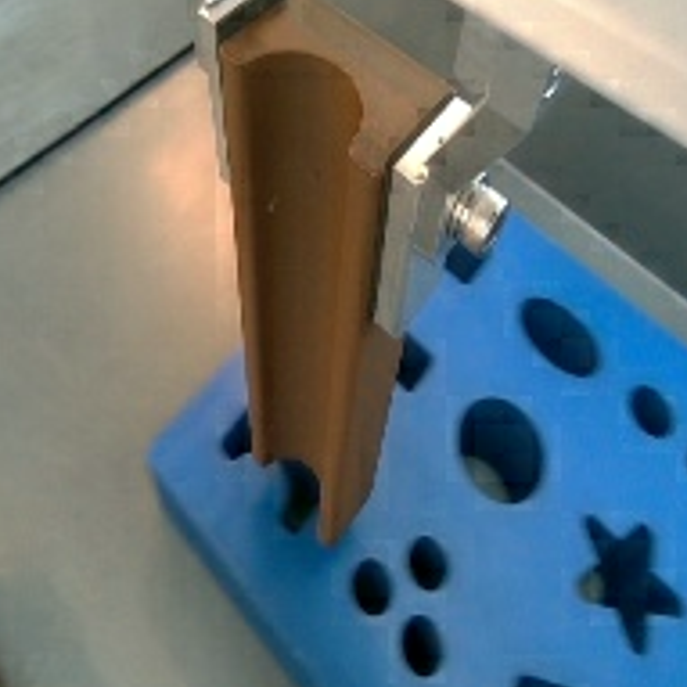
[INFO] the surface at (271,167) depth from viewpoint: 5.5 in
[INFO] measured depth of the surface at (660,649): 9.6 in
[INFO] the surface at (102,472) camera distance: 11.8 in
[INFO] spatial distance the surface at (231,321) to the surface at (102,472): 4.1 in
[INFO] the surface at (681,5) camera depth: 2.6 in
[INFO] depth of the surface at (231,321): 13.9 in
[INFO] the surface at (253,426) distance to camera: 8.4 in
